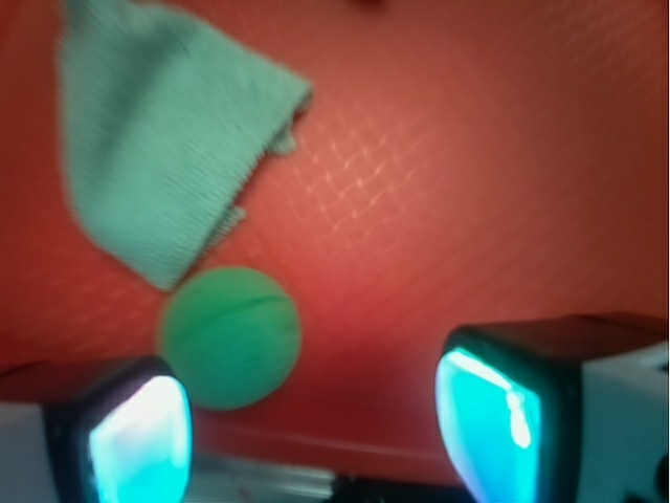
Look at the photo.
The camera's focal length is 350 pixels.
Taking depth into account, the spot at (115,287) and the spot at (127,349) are 2.3 cm apart.
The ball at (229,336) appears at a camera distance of 11.8 cm.
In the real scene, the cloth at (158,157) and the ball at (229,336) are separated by 6.4 cm, point to point.
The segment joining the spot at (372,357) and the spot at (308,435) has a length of 3.5 cm.
